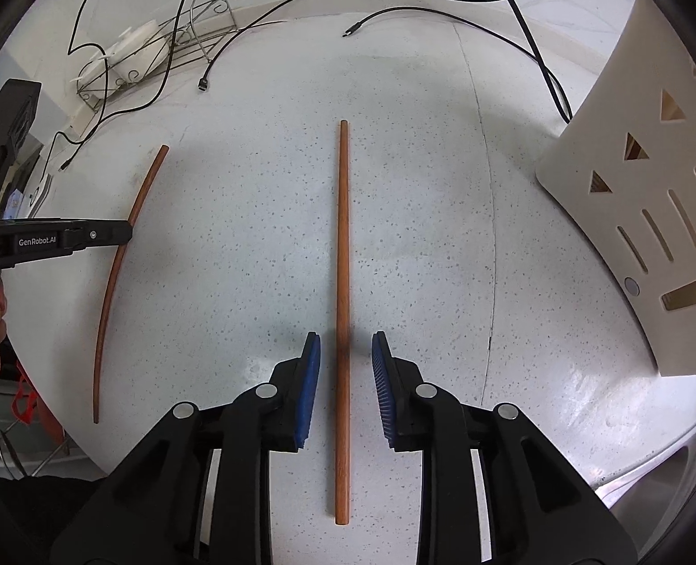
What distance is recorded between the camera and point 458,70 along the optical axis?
177mm

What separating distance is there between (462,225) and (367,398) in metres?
0.11

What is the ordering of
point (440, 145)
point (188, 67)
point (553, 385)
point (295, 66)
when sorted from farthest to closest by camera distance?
point (188, 67) > point (295, 66) > point (440, 145) > point (553, 385)

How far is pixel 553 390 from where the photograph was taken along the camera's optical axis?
117mm

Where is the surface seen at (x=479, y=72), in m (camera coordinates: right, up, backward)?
(0.123, 0.191, -0.175)

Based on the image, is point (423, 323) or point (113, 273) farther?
point (113, 273)

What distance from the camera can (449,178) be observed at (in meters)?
0.15

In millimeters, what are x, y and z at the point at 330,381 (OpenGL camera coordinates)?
(-9, -50, -133)

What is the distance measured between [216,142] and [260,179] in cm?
6.8

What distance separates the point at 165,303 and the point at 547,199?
26.5 cm

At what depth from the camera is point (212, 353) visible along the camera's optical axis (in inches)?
5.60

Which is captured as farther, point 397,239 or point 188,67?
point 188,67

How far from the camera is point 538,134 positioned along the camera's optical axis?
0.506 feet

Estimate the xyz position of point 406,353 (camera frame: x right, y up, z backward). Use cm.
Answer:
(2.9, -3.5, -13.2)

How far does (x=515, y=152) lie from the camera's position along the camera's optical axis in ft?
0.50

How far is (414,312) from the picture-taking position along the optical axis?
0.14 m

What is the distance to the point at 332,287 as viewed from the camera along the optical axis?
14.4cm

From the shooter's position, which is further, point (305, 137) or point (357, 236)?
point (305, 137)

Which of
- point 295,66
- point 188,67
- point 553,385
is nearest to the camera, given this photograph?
point 553,385

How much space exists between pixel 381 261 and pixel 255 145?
12.6 cm

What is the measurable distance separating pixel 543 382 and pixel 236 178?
23.3 centimetres

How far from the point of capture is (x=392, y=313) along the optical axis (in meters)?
0.14

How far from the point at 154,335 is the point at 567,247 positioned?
0.912 feet
